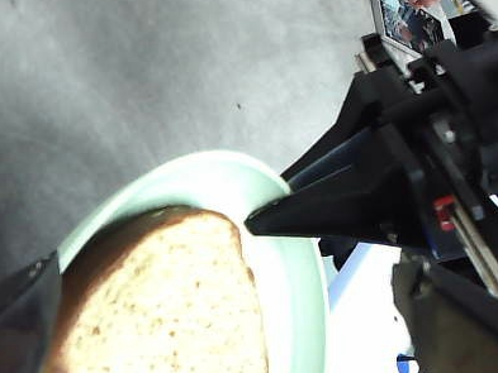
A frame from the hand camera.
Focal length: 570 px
Does the bread at 156,367 sit left of your fingertips? Return a boolean. True
Can you tell me whether the plate at 228,183 is more than 4.9 cm from the gripper's fingertips in a straight line? Return a boolean. True
quick one: in the image, would the plate at 228,183 go down or up to get to the bread at 156,367? down
